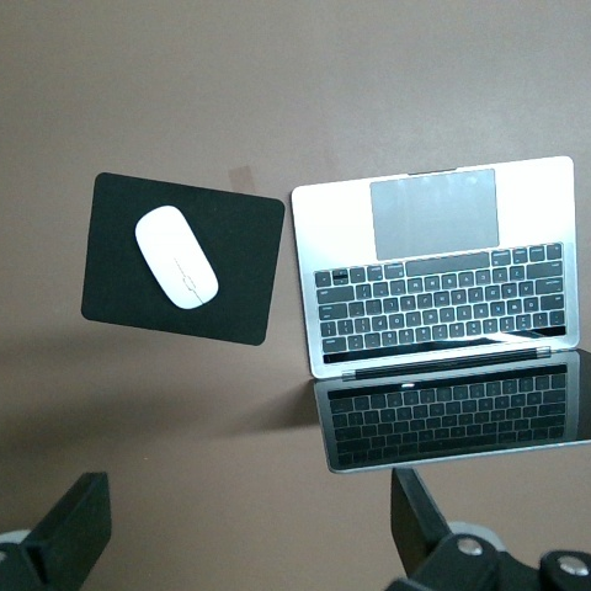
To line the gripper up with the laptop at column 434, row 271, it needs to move 17.3 cm to the right.
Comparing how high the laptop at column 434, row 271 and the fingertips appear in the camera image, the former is higher.
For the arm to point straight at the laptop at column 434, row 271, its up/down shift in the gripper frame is 6.3 cm up.
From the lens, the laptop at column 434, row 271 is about 51.8 cm away.
